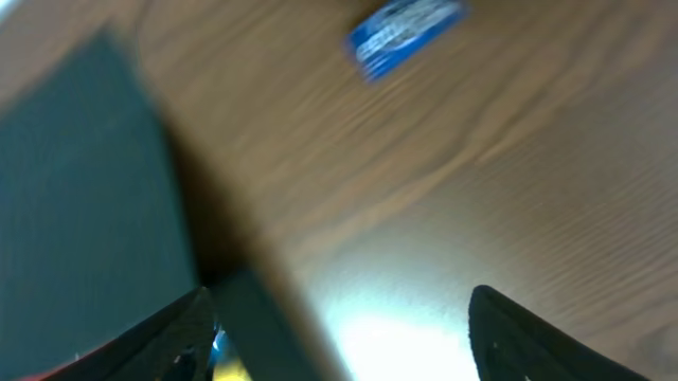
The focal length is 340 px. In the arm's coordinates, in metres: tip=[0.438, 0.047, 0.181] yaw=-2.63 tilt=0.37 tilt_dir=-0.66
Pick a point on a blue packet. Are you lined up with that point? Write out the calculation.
Blue packet: pixel (408, 22)
Where the gripper would land: (371, 212)
Gap right in the image ≈ 0.024 m
Gap up in the image ≈ 0.139 m
Image right, in the arm's axes = (cos(yaw), sin(yaw)) = (cos(-2.63), sin(-2.63)) = (-0.872, -0.490)
Image up, in the arm's axes = (-sin(yaw), cos(yaw)) = (0.490, -0.872)
Move = gap right · image right + gap up · image up = 0.024 · (-0.872, -0.490) + 0.139 · (0.490, -0.872) = (0.047, -0.133) m
Goal = tip + move = (0.438, 0.047) + (0.047, -0.133) = (0.485, -0.086) m
Length of the move = √(0.047² + (-0.133)²) = 0.141 m
Lined up (within 0.02 m)? 0.141 ≥ 0.02, so no
